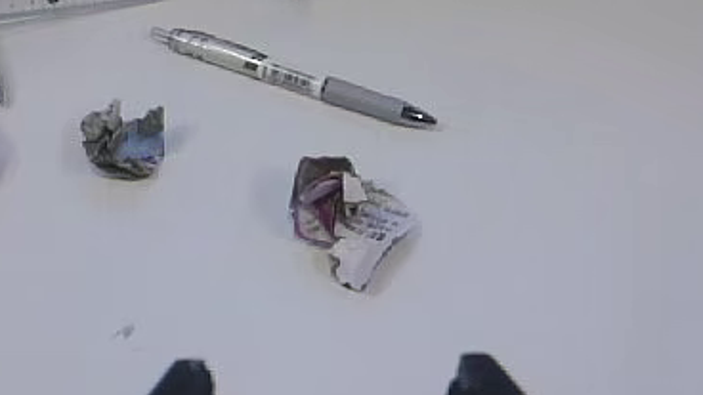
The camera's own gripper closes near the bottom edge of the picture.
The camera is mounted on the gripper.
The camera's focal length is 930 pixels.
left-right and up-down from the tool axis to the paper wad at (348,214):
Right 0.6 inches; down 3.9 inches.
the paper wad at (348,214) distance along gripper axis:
9.8 inches.
